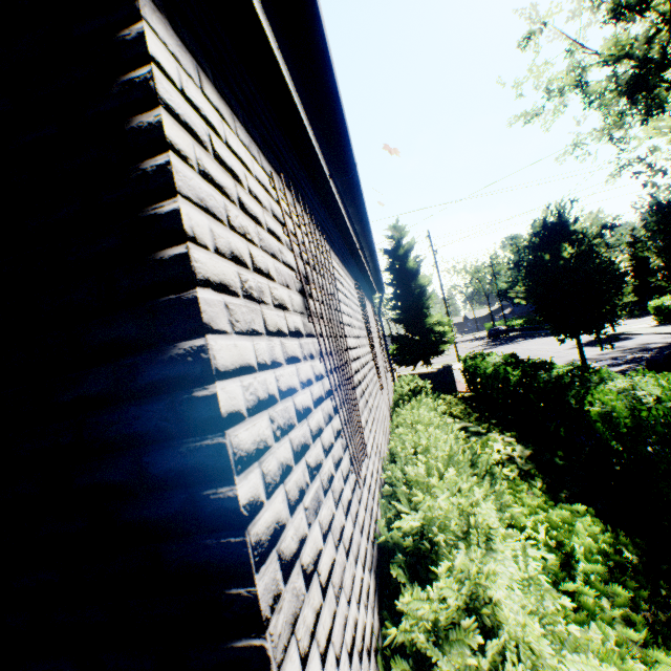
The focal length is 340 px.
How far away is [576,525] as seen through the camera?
3602 millimetres

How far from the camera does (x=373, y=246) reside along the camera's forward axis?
5797mm

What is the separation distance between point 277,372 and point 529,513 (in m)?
3.86

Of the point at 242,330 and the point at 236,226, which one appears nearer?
the point at 242,330

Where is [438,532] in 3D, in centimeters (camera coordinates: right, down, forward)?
(65, 124, 211)

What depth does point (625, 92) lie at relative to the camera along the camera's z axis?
67.7 feet

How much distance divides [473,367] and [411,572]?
36.9 feet

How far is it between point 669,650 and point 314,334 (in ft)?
10.6

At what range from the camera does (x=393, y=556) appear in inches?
85.9

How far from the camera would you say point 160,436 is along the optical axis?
2.72 ft

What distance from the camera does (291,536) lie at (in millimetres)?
1020

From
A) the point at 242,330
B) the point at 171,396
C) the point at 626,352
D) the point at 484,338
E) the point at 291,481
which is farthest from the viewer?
the point at 484,338

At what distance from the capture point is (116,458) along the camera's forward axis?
2.79 feet

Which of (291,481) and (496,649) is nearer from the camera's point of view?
(291,481)

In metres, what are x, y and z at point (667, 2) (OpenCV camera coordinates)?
(17.00, -17.05, 17.19)

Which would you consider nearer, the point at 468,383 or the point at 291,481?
the point at 291,481

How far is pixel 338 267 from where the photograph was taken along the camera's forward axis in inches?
144

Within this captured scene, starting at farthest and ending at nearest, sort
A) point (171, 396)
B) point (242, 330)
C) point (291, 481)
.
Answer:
point (291, 481)
point (242, 330)
point (171, 396)

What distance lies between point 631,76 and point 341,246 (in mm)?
27056

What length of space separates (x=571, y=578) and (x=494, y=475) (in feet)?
3.13

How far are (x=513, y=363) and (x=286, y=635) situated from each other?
11159 millimetres

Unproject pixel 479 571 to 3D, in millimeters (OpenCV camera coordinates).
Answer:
(800, 1312, 1861)

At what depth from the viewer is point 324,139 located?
2568mm
